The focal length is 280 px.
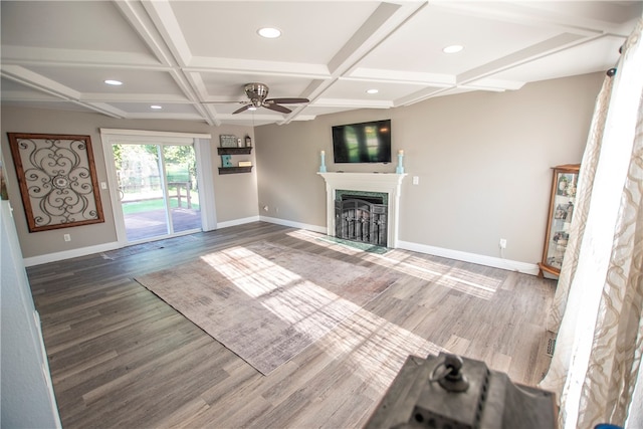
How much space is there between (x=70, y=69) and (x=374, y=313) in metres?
3.68

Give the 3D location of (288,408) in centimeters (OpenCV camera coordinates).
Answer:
(-21, 123, 179)

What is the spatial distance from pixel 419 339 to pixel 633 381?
1415 millimetres

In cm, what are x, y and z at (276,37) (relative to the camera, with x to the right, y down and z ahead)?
(-34, -133, 212)

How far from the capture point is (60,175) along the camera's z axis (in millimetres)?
4453

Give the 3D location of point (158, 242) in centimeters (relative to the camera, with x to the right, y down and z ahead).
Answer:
(-319, 55, 550)

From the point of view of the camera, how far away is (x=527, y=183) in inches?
138

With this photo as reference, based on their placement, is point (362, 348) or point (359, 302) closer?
point (362, 348)

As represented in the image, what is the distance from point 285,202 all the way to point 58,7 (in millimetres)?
5124

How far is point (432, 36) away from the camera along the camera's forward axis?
2094mm

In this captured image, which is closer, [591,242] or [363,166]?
[591,242]

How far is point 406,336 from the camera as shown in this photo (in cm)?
246

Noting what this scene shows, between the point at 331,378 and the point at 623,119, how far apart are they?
2300 mm

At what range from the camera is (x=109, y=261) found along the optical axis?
4488 millimetres

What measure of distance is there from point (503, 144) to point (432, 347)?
2765 mm

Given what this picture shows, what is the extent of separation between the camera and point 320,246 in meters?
5.08

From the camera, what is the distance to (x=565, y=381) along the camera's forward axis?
5.78 feet

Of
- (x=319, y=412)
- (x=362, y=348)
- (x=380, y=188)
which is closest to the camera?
(x=319, y=412)

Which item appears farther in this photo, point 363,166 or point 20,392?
point 363,166

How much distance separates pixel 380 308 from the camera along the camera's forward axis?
2.91 meters

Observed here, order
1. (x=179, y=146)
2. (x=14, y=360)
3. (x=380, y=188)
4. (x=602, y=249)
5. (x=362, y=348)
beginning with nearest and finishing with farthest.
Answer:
(x=14, y=360) < (x=602, y=249) < (x=362, y=348) < (x=380, y=188) < (x=179, y=146)

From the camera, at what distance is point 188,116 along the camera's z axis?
519cm

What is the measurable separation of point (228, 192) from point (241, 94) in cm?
334
